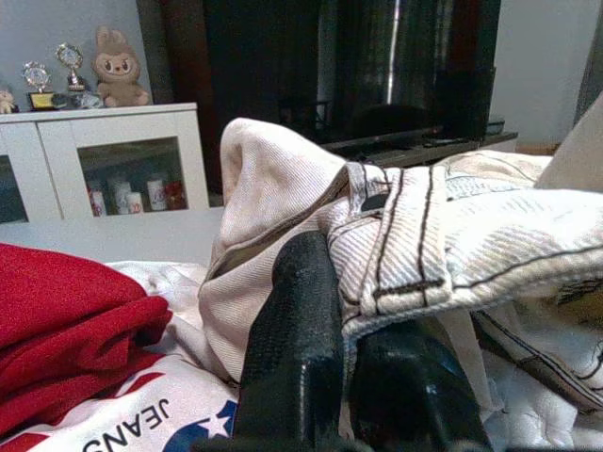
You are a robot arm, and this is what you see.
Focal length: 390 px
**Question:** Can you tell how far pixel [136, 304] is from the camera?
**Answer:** about 6.9 inches

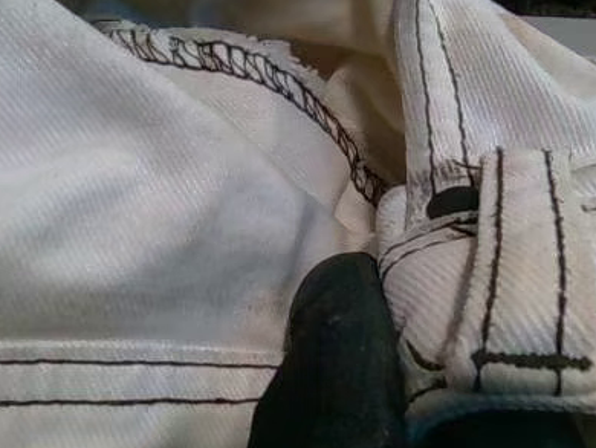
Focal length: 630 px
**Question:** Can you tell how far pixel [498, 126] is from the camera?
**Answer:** about 3.9 inches

